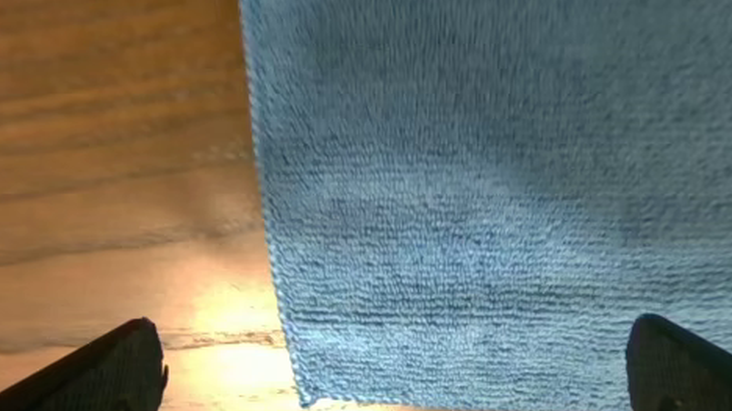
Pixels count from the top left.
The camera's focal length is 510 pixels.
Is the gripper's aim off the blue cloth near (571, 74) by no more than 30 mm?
no
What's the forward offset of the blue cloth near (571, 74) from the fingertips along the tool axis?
1.5 in
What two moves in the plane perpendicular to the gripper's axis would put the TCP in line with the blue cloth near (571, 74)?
1.6 in right, then 1.8 in up
